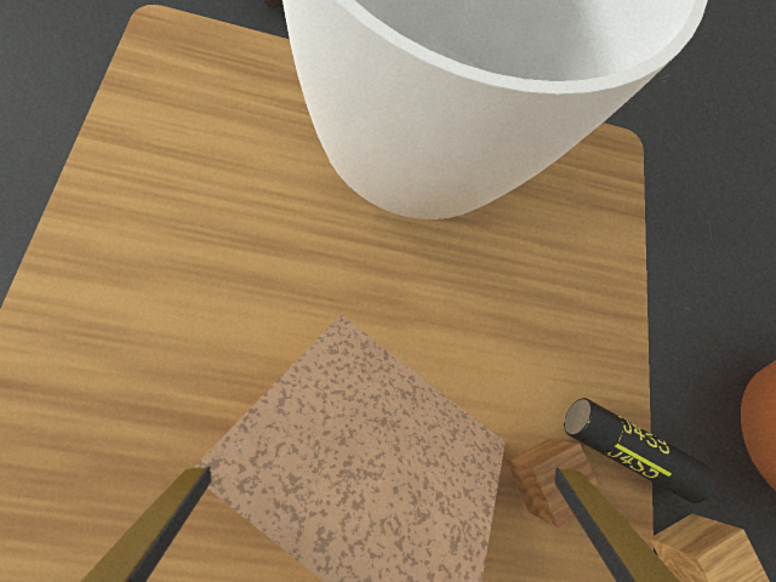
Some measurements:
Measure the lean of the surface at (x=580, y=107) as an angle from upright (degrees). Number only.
1
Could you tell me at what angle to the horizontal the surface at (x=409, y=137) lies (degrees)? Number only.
86
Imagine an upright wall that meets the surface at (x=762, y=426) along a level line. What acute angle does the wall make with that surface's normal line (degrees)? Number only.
64
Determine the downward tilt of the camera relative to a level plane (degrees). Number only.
72
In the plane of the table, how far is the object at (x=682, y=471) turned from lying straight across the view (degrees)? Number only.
28
